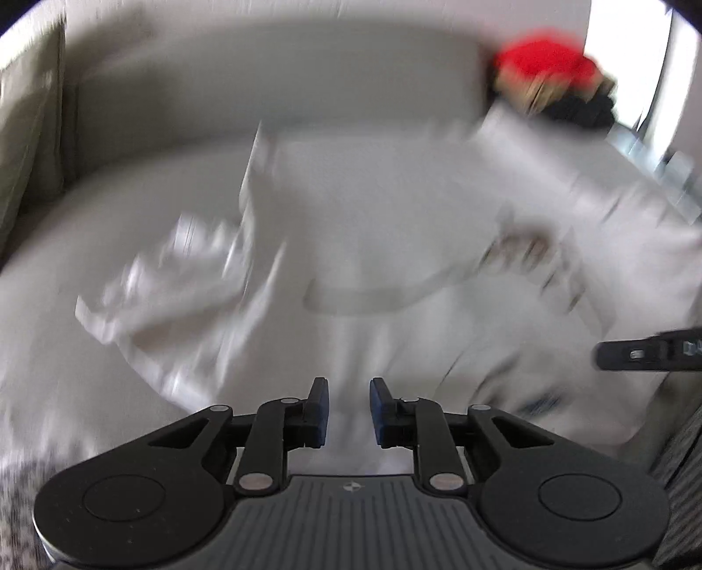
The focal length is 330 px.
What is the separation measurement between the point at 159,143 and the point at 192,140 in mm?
76

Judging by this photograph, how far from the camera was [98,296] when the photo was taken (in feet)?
0.784

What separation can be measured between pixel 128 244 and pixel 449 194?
14.24 inches

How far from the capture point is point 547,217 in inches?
12.62

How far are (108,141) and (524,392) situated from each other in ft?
2.619

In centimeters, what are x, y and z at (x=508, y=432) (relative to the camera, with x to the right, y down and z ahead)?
(4.3, 3.5, 8.0)

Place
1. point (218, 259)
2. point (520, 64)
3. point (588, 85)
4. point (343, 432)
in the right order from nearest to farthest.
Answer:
point (343, 432)
point (218, 259)
point (588, 85)
point (520, 64)

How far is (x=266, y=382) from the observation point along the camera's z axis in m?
0.175

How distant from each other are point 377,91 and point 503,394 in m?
0.534

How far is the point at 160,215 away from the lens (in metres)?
0.325

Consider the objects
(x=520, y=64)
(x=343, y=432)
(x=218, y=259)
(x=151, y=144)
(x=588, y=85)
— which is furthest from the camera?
(x=151, y=144)

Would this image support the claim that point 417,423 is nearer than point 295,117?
Yes

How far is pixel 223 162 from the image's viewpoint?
411 millimetres

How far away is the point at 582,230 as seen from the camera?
0.949 feet

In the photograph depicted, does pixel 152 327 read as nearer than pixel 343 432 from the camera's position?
No

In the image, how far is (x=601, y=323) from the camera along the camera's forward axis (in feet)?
0.691

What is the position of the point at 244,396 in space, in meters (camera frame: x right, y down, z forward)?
(-0.060, 0.049, 0.168)

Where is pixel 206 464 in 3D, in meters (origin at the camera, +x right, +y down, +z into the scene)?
(-0.035, 0.037, 0.064)

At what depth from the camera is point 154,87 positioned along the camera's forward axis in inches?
17.34

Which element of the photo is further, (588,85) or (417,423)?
(588,85)

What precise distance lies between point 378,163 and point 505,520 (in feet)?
1.354

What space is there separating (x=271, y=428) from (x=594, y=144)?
56.7cm

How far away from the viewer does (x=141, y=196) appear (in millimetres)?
363
